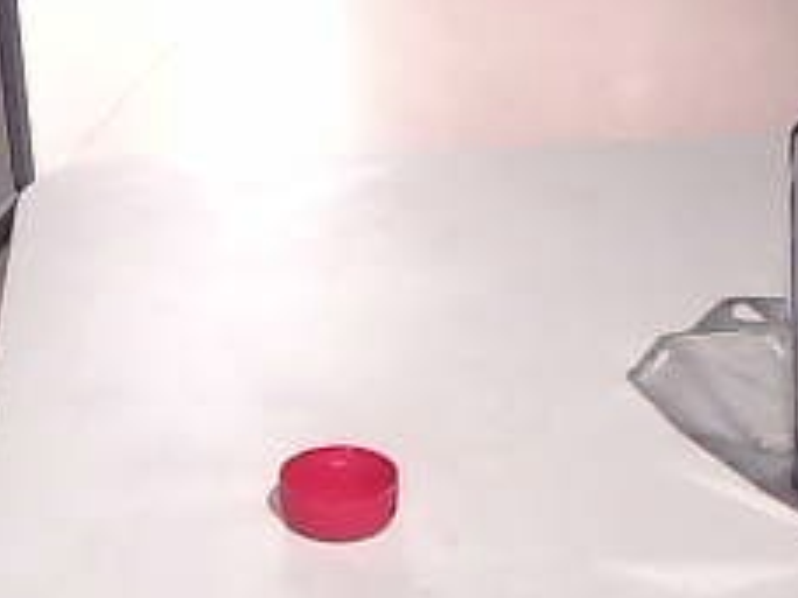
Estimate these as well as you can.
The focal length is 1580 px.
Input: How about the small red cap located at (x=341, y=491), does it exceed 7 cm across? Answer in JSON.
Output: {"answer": false}
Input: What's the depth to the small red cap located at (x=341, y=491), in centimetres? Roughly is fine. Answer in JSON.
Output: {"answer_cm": 43}
